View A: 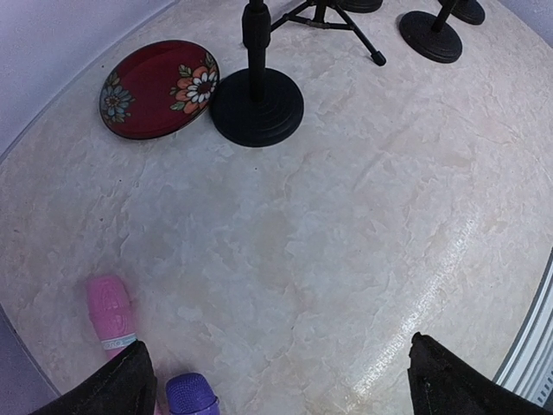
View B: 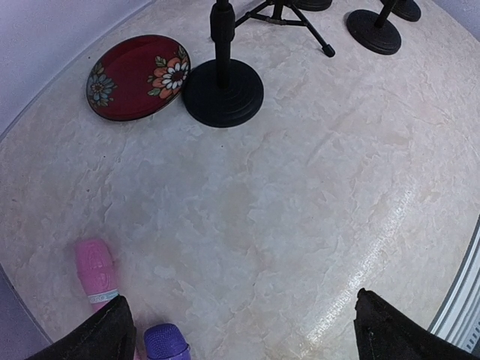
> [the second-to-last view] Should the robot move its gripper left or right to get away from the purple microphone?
right
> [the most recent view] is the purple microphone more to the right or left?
left
